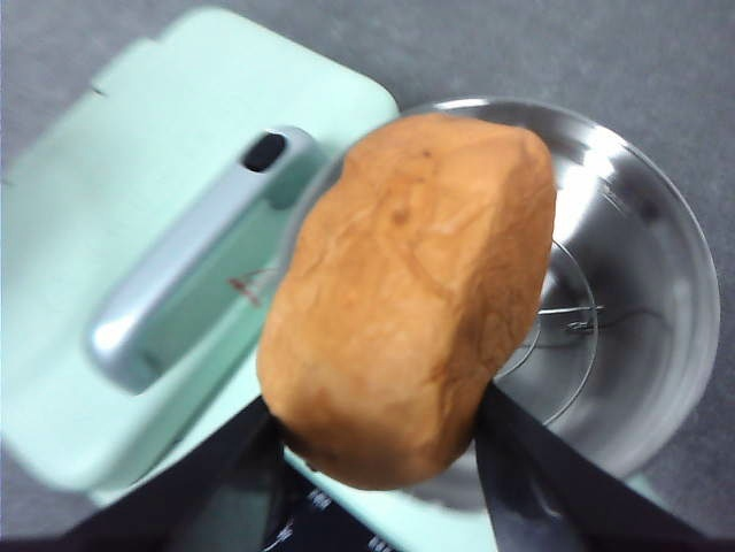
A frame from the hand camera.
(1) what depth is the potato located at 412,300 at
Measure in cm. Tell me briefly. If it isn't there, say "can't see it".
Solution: Estimated at 8.4 cm.
